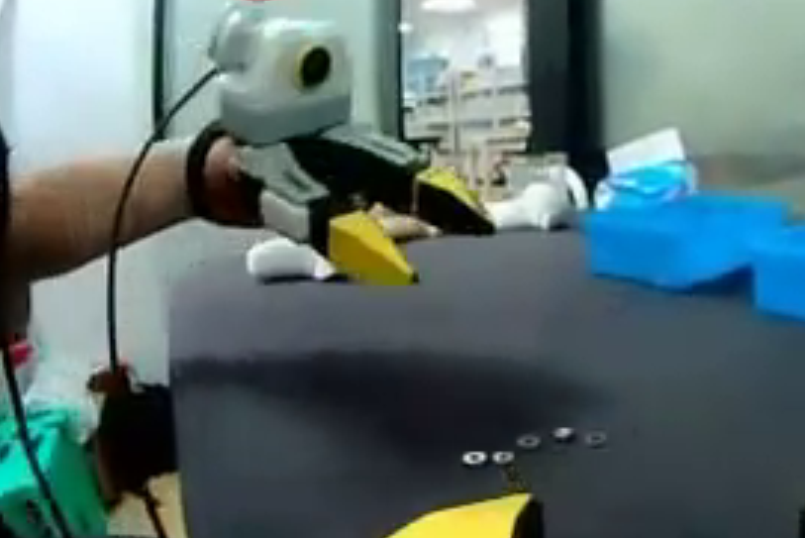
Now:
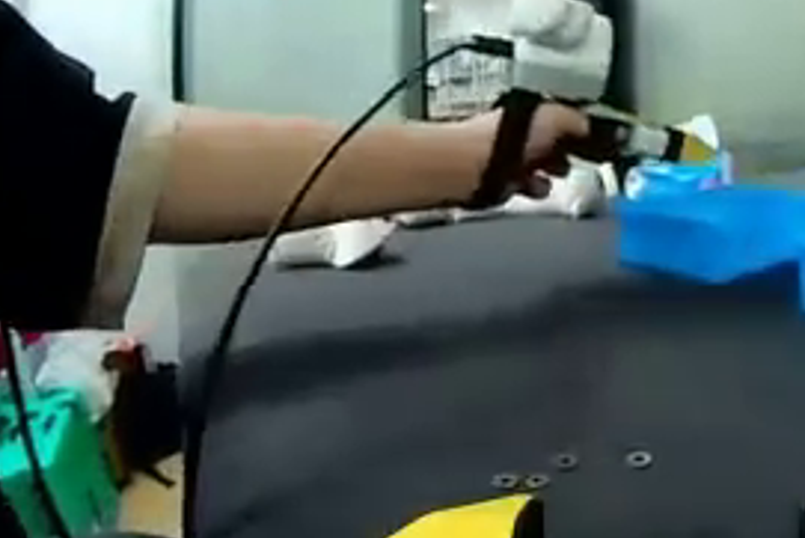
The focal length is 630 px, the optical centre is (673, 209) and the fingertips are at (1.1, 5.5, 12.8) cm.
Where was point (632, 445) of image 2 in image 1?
[611, 447]
